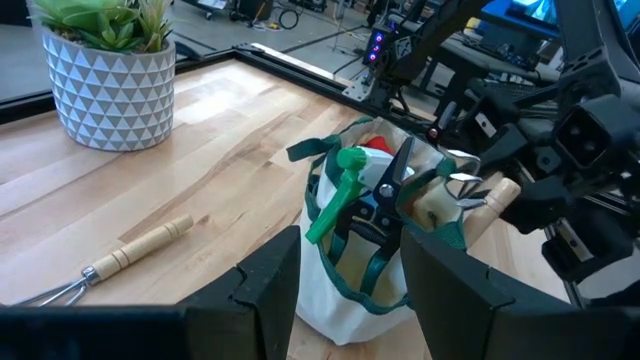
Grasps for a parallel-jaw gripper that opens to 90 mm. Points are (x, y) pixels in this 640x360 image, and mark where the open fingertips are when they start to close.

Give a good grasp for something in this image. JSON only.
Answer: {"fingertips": [[128, 236], [145, 276]]}

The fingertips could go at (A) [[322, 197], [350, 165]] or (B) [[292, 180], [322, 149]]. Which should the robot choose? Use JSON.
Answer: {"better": "B", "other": "slips"}

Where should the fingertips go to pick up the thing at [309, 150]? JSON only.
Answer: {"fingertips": [[306, 181], [327, 156]]}

